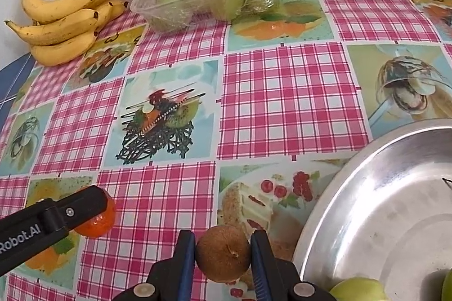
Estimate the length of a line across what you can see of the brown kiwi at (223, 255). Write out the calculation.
Actual size ≈ 2.6 cm
Edges: (223, 223), (223, 283)
Size in the image = 283 − 223 = 60 px
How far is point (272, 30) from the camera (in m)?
0.272
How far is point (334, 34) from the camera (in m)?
0.246
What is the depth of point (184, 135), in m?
0.246
